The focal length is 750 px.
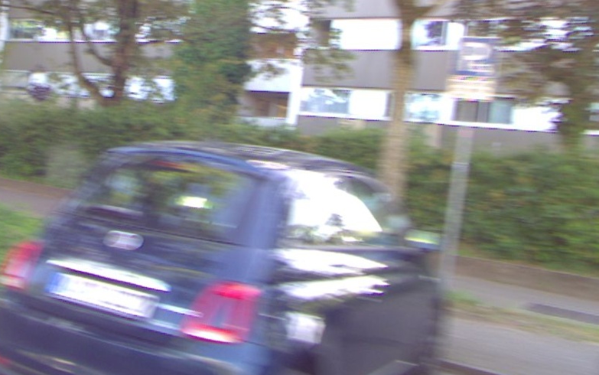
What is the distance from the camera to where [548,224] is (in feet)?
38.3

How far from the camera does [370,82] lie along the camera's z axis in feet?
110

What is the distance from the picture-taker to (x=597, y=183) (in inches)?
469

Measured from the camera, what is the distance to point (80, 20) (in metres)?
17.8

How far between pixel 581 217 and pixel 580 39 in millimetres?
2848

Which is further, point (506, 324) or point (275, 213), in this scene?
point (506, 324)

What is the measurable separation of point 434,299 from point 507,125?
89.1 ft

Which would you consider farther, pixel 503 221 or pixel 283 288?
pixel 503 221

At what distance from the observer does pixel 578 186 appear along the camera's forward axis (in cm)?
1180

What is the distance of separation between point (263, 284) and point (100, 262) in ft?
2.43

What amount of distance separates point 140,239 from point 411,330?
2.03 meters

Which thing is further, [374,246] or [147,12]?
[147,12]

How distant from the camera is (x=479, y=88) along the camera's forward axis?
8.54 m

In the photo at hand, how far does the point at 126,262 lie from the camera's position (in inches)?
126

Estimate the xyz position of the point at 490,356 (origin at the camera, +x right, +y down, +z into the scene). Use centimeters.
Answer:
(148, 129, 645)

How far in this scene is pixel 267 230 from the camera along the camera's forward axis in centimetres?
336

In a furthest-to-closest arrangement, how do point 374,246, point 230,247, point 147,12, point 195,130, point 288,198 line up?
1. point 147,12
2. point 195,130
3. point 374,246
4. point 288,198
5. point 230,247

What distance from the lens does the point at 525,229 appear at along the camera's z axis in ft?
40.0

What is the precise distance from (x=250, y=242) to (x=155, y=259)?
1.38 feet

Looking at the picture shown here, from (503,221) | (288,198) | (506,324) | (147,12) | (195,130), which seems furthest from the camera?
(147,12)

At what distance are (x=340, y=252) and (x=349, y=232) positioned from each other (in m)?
0.16

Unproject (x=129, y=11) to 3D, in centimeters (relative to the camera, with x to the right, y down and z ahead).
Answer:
(-437, -439, 1898)

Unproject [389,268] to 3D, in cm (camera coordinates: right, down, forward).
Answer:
(48, 43, 436)
